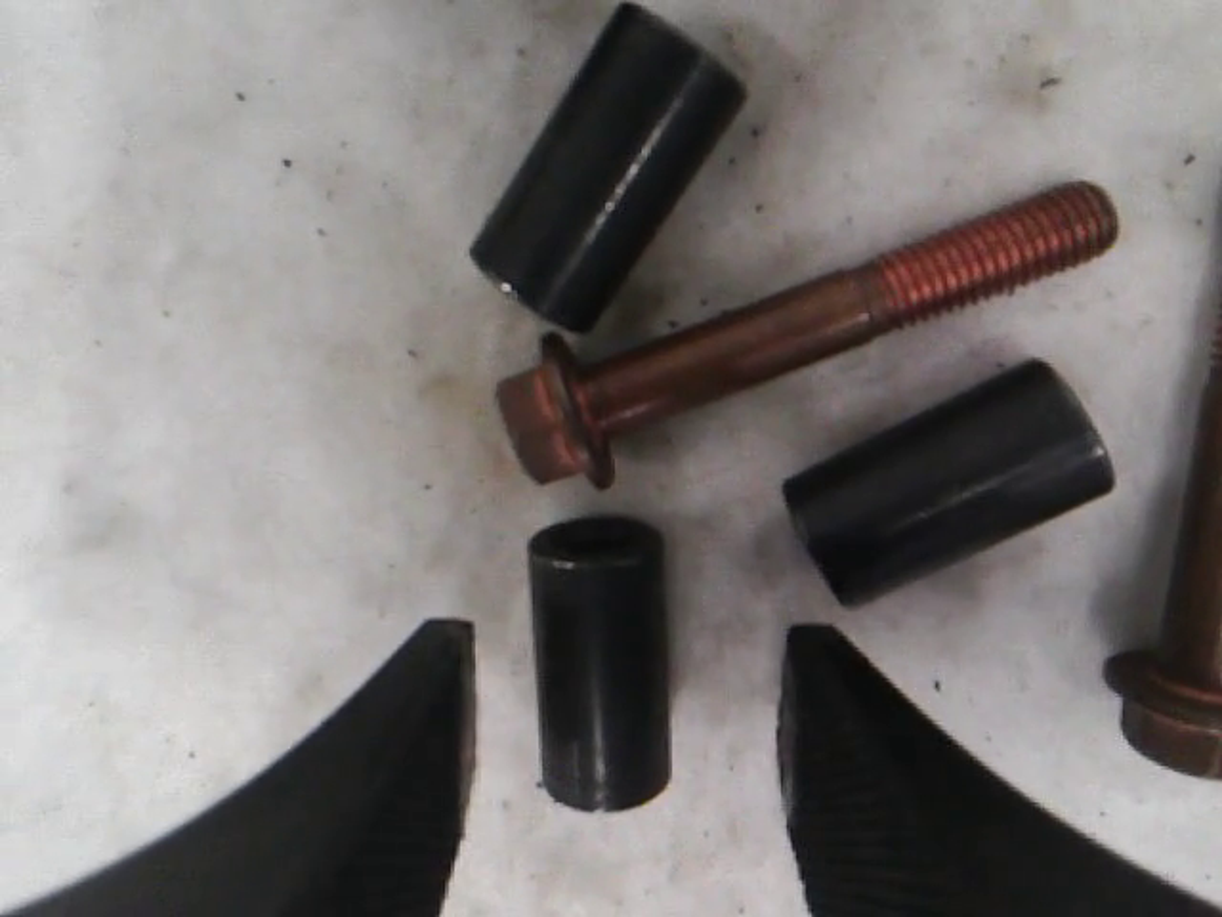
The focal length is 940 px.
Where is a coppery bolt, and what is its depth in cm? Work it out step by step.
Pixel: (802, 335)
Endpoints: (508, 431), (1087, 261)
Apparent span = sqrt((1087 - 508)^2 + (431 - 261)^2) = 603 px
Real span ≈ 7.1 cm
Distance = focal length * real span / apparent span = 940 * 7.1 / 603 = 11.1 cm
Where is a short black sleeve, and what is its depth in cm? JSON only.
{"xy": [596, 660], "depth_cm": 11.9}
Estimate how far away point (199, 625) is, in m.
0.140
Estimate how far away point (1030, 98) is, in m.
0.111
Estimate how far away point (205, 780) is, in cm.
14.7
